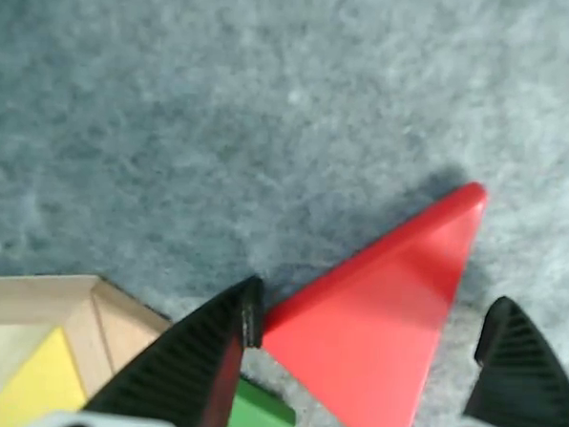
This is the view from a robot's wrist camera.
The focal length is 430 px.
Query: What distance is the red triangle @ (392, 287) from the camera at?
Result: 10.7cm
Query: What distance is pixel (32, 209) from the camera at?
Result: 10.7cm
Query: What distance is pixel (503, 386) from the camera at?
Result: 8.4cm
